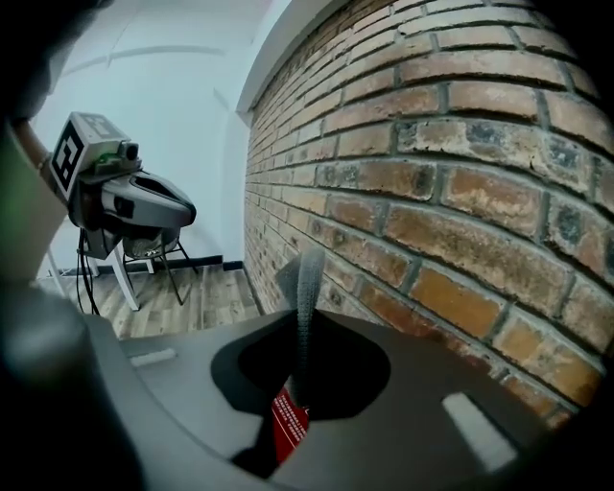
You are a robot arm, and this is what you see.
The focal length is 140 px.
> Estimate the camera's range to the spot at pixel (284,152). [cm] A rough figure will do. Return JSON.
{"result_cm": 45}
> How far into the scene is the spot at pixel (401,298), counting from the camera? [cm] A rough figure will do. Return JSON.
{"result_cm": 17}
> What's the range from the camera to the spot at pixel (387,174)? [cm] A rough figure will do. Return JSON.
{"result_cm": 18}
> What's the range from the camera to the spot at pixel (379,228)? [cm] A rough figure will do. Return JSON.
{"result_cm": 20}
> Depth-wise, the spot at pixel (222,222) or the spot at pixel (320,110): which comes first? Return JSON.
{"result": "spot at pixel (320,110)"}
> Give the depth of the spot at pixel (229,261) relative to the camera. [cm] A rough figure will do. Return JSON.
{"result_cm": 133}
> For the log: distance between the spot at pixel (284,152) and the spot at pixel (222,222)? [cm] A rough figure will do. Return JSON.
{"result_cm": 102}
